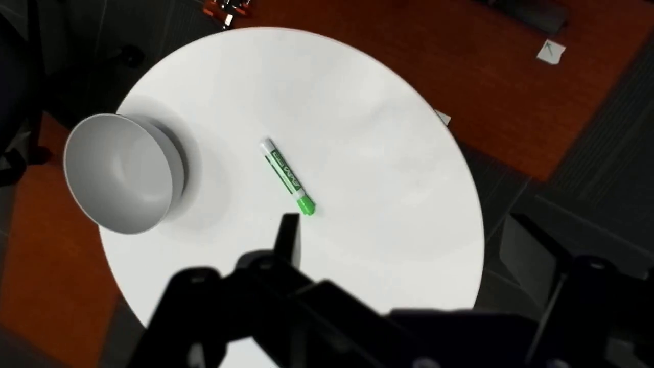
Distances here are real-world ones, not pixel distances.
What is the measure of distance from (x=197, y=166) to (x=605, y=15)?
117.0 centimetres

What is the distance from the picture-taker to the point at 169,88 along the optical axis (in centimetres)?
53.2

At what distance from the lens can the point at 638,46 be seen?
1.05 meters

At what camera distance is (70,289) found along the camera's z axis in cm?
180.8

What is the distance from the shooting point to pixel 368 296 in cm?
55.6

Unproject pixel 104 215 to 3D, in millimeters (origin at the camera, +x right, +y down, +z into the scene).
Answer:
(-339, 46, 568)

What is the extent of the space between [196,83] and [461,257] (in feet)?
1.42

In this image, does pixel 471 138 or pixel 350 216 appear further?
pixel 471 138

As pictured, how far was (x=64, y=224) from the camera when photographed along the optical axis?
170.3 cm

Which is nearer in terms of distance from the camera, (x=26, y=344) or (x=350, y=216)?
(x=350, y=216)

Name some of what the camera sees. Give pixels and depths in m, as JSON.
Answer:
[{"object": "round white table", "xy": [368, 128], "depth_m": 0.481}, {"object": "upright grey bowl", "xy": [120, 174], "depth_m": 0.593}]

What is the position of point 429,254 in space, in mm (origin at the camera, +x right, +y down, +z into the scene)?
(138, 95, 514)

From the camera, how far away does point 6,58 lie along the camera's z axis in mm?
1049

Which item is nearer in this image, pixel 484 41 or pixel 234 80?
pixel 234 80

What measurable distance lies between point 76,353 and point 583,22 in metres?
2.56

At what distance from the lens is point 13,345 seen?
2.02 meters

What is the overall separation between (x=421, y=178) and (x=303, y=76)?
0.20 metres

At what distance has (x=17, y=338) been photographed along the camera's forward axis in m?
2.00
